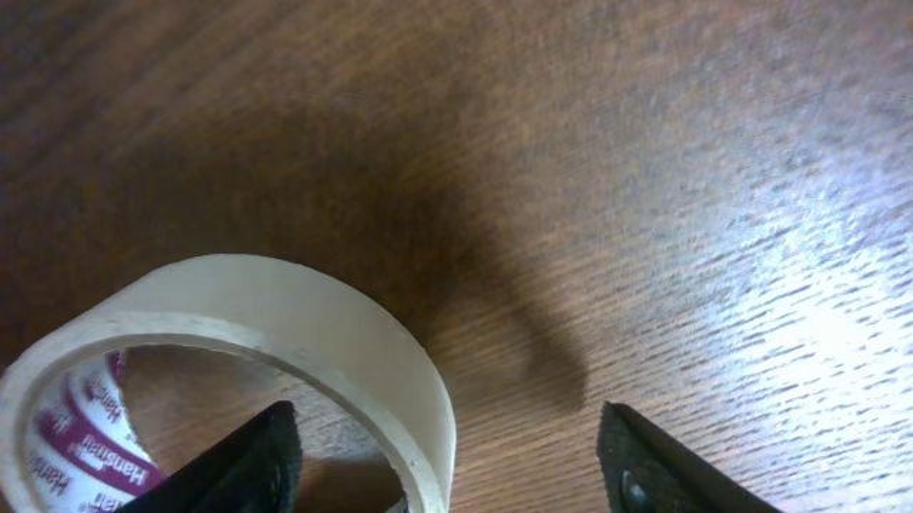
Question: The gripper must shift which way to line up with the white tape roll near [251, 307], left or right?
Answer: Left

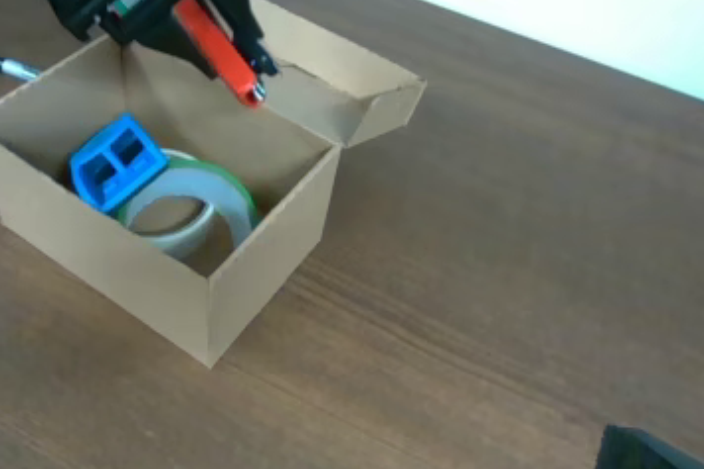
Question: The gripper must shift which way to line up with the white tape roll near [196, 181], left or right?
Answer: Left

